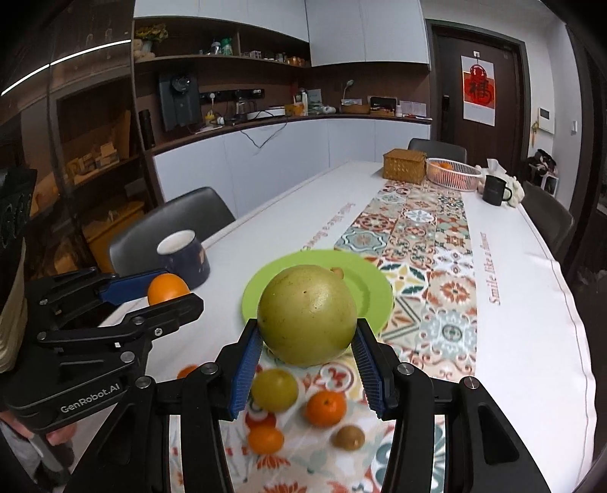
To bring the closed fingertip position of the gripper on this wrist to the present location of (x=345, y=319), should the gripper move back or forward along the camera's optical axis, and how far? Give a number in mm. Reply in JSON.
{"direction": "back", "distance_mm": 36}

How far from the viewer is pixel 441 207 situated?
0.614 meters

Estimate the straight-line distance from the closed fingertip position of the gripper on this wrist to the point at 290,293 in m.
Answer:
0.044

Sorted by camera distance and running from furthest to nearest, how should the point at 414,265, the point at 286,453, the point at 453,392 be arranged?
the point at 414,265
the point at 286,453
the point at 453,392

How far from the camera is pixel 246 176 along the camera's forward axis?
1.236 m

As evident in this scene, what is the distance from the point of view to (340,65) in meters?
1.647

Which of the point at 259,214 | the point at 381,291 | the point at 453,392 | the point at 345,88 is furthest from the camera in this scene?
the point at 345,88

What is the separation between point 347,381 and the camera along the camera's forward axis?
242mm

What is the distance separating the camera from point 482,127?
4.778ft

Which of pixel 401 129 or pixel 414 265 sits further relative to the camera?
pixel 401 129

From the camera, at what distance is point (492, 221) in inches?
21.03

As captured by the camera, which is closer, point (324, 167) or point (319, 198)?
point (319, 198)

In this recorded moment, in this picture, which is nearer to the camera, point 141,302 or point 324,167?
point 141,302

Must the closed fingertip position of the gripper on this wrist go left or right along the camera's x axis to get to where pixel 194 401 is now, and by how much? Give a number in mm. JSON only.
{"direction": "left", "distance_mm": 35}

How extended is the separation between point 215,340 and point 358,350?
0.870 feet

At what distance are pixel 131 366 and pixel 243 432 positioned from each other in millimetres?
196

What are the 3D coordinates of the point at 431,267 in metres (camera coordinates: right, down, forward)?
(0.232, 0.012, 0.393)

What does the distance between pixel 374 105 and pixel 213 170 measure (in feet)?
5.151

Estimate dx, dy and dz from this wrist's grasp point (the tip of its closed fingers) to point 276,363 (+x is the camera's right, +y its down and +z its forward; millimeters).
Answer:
(-39, 90, 141)

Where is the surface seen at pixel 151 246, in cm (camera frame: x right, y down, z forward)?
(-37.2, -3.4, 46.8)

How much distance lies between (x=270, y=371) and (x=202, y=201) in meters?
0.532

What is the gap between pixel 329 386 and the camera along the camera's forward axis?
23.9 centimetres

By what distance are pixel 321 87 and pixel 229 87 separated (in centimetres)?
101.6

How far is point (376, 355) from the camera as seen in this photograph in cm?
8.2

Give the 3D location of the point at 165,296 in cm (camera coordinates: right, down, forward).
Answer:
(-8.6, 2.1, 12.2)

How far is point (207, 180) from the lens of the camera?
1.028 meters

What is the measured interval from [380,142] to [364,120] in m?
0.230
